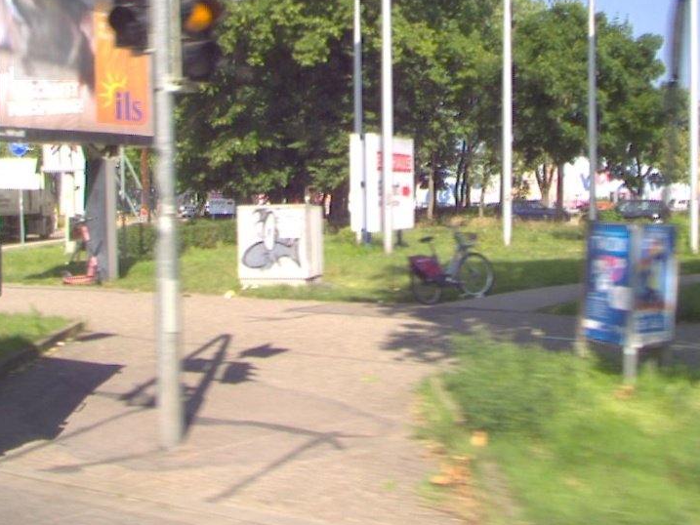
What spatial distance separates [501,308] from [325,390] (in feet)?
17.3

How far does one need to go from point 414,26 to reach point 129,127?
2469cm

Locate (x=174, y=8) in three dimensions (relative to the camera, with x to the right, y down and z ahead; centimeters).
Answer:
(-110, -153, 591)

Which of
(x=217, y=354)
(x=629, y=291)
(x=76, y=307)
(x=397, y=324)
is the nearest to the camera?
(x=629, y=291)

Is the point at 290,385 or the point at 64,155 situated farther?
the point at 64,155

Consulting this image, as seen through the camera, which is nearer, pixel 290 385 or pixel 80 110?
pixel 290 385

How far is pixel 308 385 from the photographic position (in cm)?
810

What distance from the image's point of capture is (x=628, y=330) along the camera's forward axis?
6.95 m

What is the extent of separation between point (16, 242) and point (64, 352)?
4.58 m

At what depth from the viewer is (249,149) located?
149ft

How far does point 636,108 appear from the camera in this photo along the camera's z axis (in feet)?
112

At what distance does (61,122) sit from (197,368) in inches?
368

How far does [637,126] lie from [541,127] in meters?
4.61

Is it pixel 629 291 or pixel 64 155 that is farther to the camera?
pixel 64 155

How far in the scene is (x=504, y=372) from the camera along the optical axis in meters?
6.04

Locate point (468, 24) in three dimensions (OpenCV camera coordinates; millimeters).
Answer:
(5127, -9954, 41554)

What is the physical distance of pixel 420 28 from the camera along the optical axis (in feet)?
127

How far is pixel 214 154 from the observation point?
45.1 m

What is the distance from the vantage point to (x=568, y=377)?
21.2 feet

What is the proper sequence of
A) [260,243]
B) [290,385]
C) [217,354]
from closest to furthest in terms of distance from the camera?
1. [290,385]
2. [217,354]
3. [260,243]

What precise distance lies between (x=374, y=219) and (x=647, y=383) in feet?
44.8

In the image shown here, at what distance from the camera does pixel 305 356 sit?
9393 millimetres

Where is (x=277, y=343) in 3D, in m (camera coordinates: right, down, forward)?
(-0.78, 0.81, 10.16)
